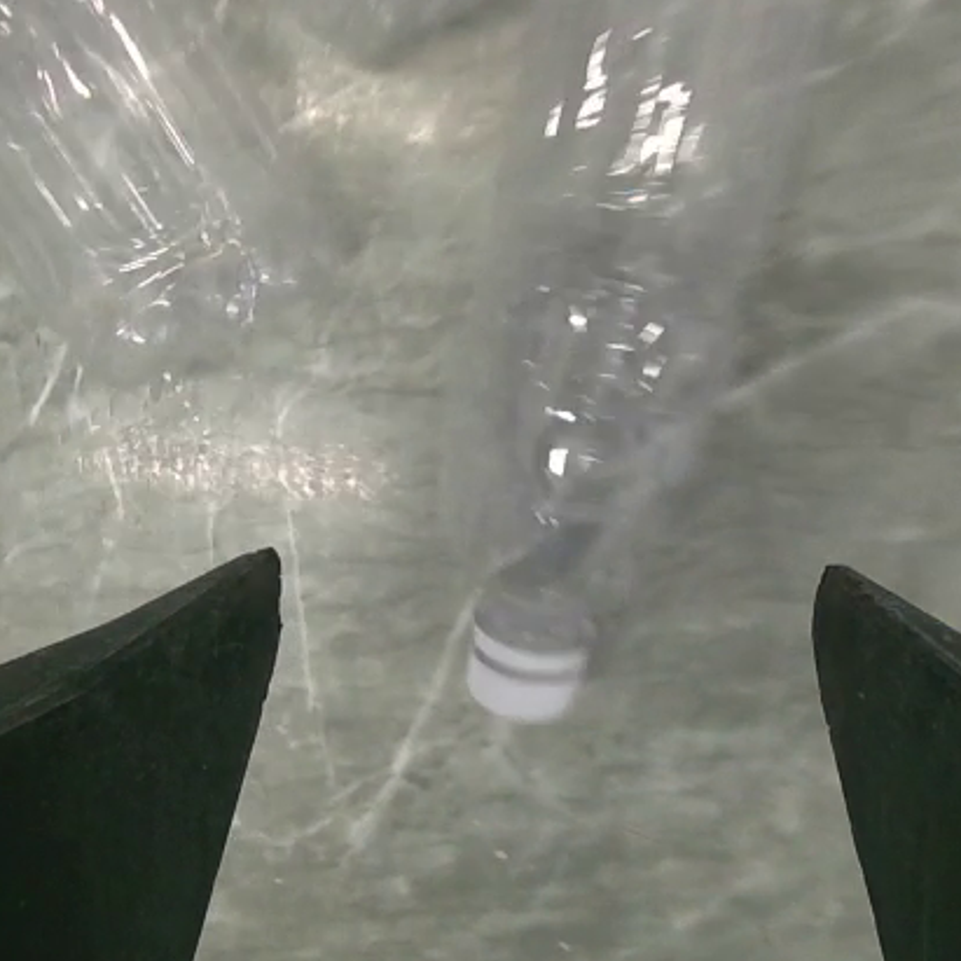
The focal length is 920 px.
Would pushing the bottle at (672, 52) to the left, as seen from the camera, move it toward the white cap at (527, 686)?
Yes.
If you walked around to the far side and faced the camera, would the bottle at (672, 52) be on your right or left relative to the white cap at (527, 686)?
Left.
